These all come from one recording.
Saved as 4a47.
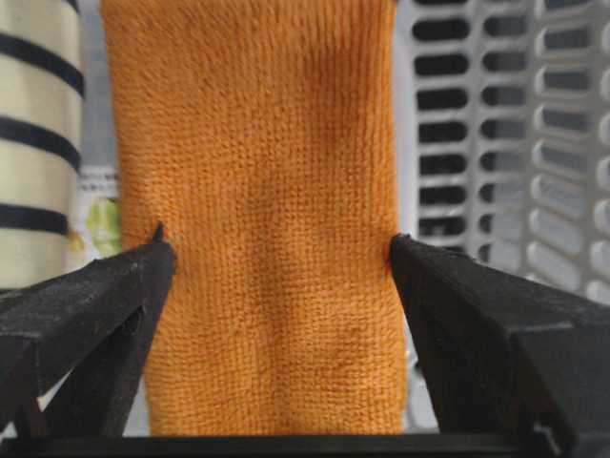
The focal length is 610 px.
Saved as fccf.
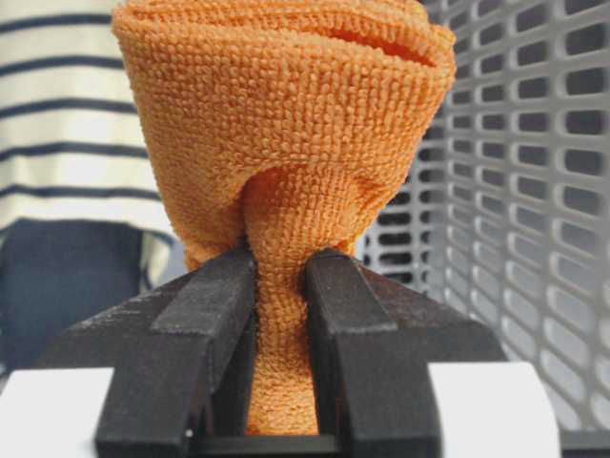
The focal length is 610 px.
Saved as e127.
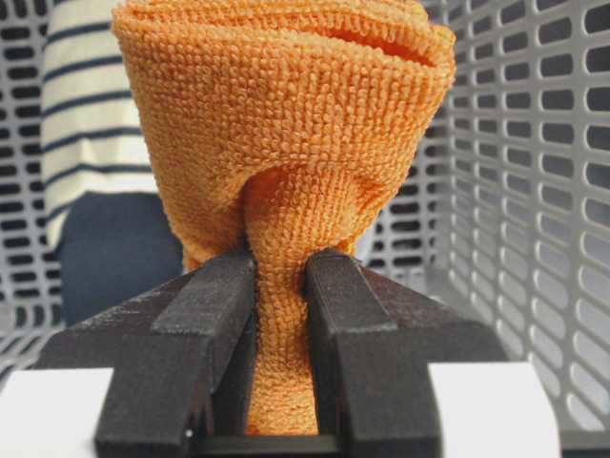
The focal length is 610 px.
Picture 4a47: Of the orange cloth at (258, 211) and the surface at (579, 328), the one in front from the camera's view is the surface at (579, 328).
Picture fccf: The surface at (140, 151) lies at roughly 0.31 m from the camera.
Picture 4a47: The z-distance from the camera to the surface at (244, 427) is 0.18 m.
